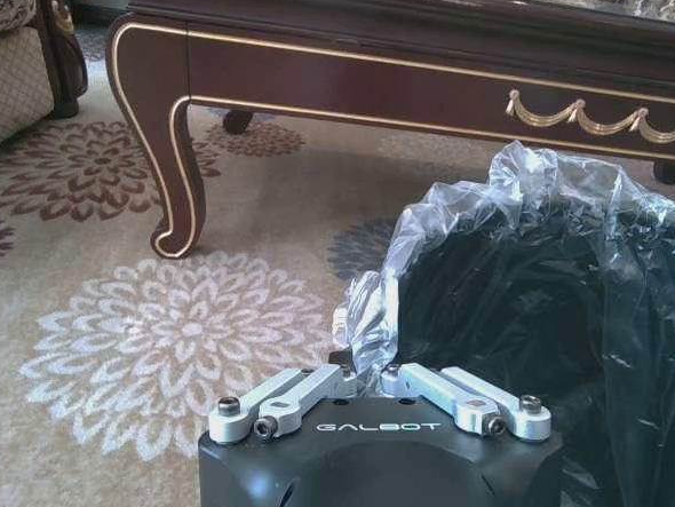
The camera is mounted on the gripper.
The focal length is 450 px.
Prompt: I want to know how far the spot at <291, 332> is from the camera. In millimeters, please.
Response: The camera is 748 millimeters from the spot at <291, 332>.

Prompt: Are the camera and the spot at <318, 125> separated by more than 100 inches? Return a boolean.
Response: False

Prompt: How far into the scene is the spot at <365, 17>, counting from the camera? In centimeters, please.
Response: I'd say 63 centimeters.

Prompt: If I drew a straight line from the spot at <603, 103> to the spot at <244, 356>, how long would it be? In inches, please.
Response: About 27 inches apart.

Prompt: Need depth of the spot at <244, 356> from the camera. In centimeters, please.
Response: Roughly 69 centimeters from the viewpoint.

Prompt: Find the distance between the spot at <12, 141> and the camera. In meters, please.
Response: I'd say 1.17 meters.

